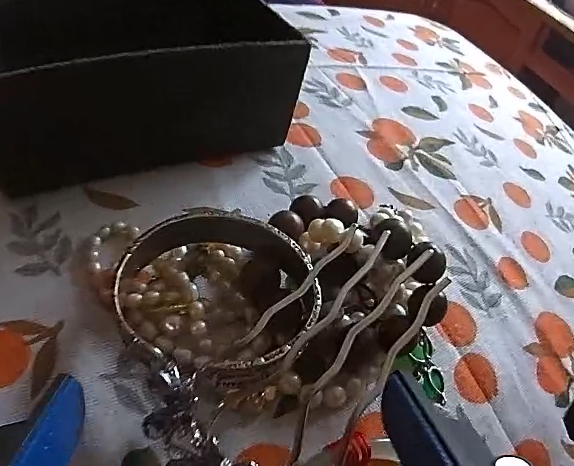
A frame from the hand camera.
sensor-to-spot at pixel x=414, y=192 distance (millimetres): 218
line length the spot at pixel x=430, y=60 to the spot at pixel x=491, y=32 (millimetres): 1112
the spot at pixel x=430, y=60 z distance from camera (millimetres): 345
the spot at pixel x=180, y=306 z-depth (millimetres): 135
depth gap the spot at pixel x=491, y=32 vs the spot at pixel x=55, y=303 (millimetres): 1070
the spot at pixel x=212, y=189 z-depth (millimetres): 185
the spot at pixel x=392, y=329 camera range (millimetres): 138
